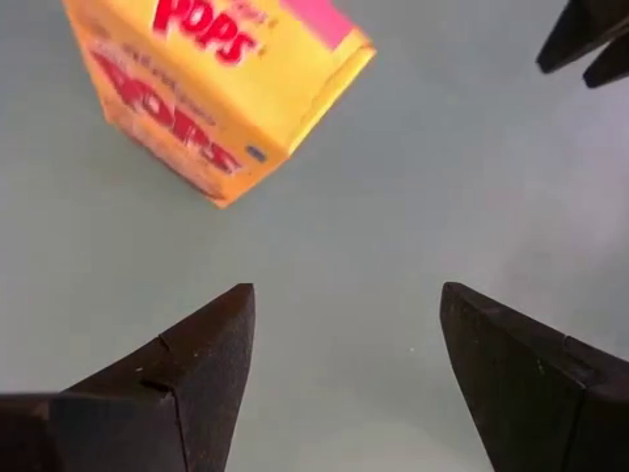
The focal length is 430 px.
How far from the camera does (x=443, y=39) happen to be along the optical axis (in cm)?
27.4

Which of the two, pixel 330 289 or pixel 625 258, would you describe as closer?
pixel 330 289

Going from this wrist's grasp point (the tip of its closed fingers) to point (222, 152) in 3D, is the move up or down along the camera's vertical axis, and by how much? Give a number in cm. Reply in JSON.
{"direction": "up", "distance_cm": 4.8}

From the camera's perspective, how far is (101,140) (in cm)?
21.1

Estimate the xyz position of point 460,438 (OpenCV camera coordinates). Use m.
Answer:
(0.092, 0.128, 0.265)

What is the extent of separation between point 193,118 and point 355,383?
176 mm

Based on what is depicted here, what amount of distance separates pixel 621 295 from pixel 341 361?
22.9 centimetres

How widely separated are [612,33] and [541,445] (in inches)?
8.19

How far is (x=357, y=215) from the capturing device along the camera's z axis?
0.821 ft

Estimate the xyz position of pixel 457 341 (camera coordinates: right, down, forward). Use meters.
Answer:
(0.032, 0.024, 0.095)

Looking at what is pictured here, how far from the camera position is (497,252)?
28.0 cm

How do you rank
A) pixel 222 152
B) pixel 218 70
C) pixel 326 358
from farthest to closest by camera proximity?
pixel 326 358 > pixel 222 152 > pixel 218 70

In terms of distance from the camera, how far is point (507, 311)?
8.6 cm

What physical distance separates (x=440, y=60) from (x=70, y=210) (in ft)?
0.764

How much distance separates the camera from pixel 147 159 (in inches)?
8.54

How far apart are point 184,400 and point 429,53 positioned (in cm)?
26.7

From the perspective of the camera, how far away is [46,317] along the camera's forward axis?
0.200 m

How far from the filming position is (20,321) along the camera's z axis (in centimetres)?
19.7

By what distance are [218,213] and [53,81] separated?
3.93 inches

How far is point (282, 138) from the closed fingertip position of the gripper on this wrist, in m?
0.051

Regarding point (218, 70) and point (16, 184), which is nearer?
point (218, 70)

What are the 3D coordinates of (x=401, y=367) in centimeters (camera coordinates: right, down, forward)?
(5.2, 7.9, 25.5)

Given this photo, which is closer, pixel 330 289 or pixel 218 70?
pixel 218 70

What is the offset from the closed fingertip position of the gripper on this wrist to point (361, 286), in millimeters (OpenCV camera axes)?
(15, 11, 140)

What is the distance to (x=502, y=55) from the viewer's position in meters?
0.288

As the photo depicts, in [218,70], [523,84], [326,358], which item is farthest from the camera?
[523,84]

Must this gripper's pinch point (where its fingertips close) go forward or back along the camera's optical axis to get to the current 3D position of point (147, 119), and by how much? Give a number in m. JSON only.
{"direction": "forward", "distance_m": 0.059}
